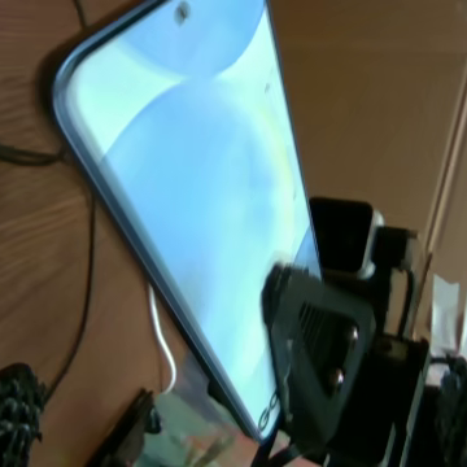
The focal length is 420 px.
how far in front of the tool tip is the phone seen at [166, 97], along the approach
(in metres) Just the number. 0.022
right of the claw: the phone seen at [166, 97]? no
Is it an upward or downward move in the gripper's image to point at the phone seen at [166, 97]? up
